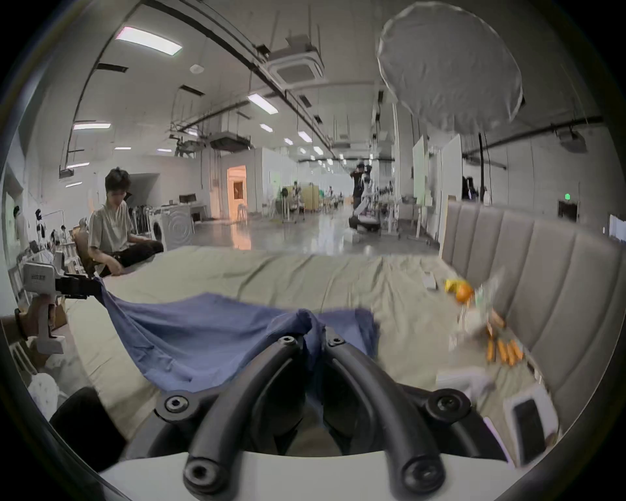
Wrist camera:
If you measured straight from the spot at (262, 139) to the spot at (266, 223) with a ruler, what would you get? (in meters) -> 4.32
Range to the spot at (215, 122)? (in meters) -> 5.91
The spot at (266, 223) or the spot at (203, 158): which one is farther away from the camera? -> spot at (203, 158)
Looking from the camera, how much further away is the spot at (210, 117) than the spot at (429, 169)? (in meters) -> 0.92
